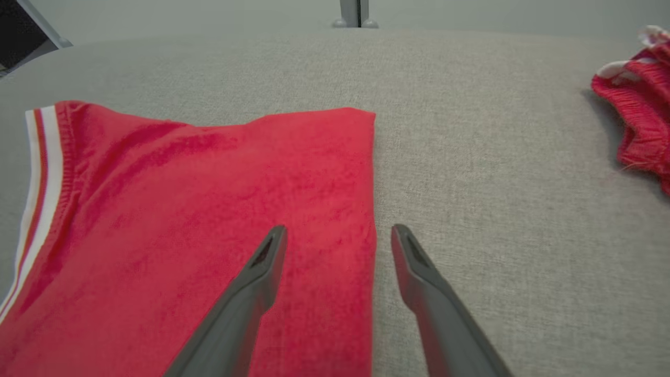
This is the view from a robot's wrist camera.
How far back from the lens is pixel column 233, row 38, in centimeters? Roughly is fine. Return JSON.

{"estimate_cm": 33}

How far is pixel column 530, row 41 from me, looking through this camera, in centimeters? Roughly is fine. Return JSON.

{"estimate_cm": 26}

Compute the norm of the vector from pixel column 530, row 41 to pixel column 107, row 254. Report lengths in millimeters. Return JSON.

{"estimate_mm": 391}

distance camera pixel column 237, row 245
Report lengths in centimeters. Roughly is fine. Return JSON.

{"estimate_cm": 13}

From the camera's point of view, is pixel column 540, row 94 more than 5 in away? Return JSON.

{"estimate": true}

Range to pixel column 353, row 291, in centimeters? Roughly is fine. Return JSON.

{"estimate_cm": 11}

